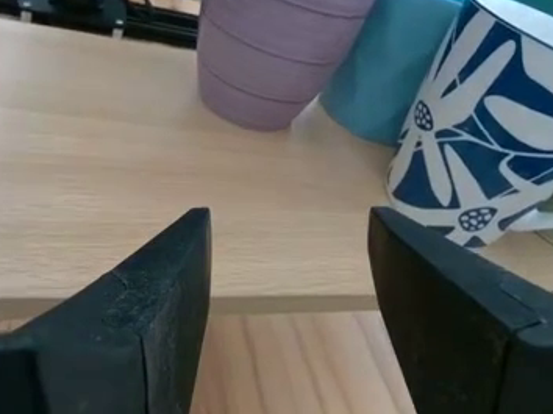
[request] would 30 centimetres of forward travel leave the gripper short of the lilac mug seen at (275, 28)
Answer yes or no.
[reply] No
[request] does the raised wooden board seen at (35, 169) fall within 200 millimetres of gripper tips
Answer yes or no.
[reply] Yes
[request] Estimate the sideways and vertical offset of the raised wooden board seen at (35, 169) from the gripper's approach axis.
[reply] 9.9 centimetres to the left, 3.1 centimetres down
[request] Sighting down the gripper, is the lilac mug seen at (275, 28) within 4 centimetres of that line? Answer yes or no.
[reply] Yes
